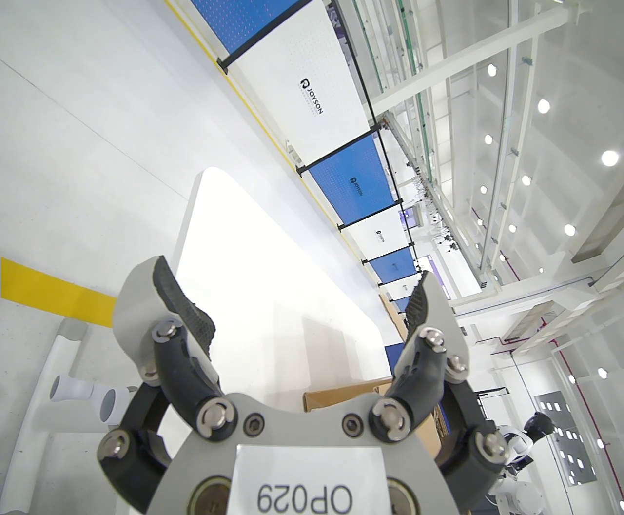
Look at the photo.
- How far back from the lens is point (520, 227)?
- about 5.47 m
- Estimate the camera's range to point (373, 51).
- about 4.35 m
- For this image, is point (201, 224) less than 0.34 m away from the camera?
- yes
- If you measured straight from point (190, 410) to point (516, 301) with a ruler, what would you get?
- about 7.64 m
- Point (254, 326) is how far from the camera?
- about 0.29 m
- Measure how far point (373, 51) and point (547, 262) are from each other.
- about 6.11 m
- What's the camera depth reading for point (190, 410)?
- about 0.06 m
